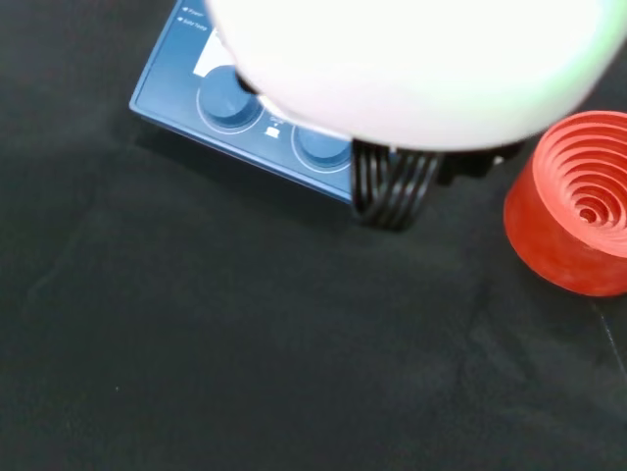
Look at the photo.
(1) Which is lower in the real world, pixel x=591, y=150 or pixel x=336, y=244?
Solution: pixel x=336, y=244
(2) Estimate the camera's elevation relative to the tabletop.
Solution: 317 mm
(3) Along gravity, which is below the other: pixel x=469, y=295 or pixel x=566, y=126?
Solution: pixel x=469, y=295
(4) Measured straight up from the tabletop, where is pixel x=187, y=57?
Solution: 40 mm
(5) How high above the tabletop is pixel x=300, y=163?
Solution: 26 mm
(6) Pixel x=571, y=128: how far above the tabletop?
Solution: 41 mm
